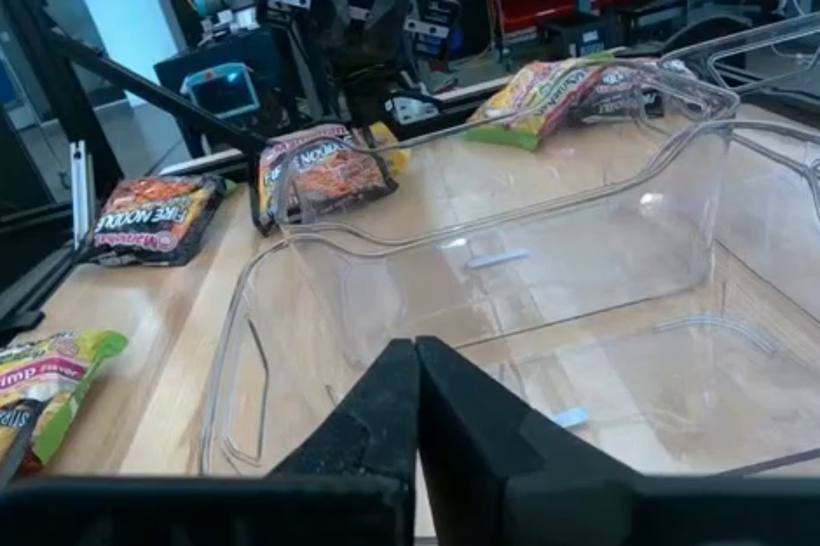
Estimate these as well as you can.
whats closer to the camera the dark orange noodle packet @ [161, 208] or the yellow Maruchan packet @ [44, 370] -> the yellow Maruchan packet
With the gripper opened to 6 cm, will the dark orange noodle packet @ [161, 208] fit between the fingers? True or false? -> false
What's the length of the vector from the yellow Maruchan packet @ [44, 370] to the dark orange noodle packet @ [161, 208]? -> 26.2 cm
